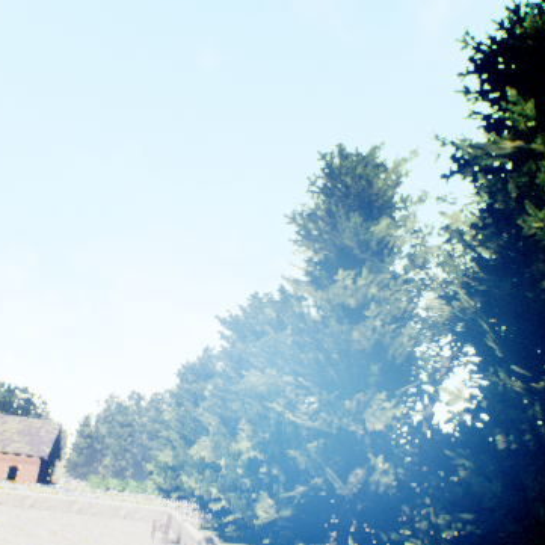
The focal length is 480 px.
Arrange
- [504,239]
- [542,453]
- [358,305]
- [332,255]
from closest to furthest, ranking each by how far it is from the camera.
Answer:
[542,453]
[504,239]
[358,305]
[332,255]

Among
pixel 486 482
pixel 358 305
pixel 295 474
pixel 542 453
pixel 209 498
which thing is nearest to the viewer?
pixel 486 482

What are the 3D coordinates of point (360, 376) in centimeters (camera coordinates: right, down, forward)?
(233, 292, 1318)

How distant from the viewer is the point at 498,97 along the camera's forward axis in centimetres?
1031

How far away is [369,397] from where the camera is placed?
1240cm

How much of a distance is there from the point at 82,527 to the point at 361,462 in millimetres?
12941

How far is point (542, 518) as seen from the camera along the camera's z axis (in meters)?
6.17

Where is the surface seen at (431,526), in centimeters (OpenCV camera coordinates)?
(241, 391, 722)

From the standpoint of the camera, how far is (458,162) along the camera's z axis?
33.5 feet

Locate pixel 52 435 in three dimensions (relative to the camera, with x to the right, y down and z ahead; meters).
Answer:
(-25.83, 19.19, 52.03)

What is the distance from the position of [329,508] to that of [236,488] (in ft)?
19.0

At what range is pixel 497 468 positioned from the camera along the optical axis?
6.62 meters

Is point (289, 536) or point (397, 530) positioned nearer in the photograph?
point (397, 530)

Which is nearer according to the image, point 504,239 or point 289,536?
point 504,239

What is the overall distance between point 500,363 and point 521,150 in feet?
11.9

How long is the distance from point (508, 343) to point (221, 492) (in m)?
12.5

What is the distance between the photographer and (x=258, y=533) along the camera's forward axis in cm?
2584

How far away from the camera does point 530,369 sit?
25.4ft

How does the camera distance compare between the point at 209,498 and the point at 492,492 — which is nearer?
the point at 492,492

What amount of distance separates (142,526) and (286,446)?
562 inches

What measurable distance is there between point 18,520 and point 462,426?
18.7 meters

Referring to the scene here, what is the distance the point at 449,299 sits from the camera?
3104 centimetres

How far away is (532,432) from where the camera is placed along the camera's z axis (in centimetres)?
701
